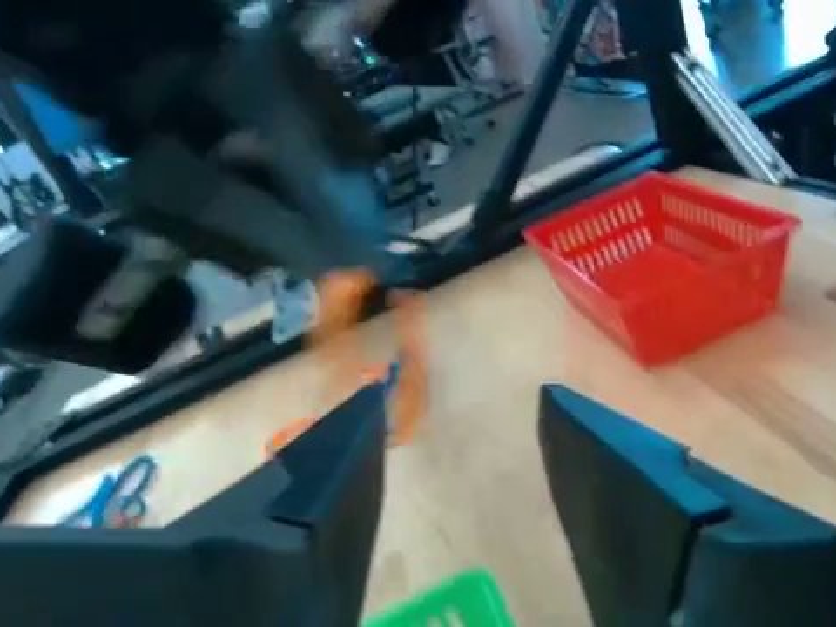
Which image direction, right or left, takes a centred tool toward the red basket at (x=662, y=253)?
right
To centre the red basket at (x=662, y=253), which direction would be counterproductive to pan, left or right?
left
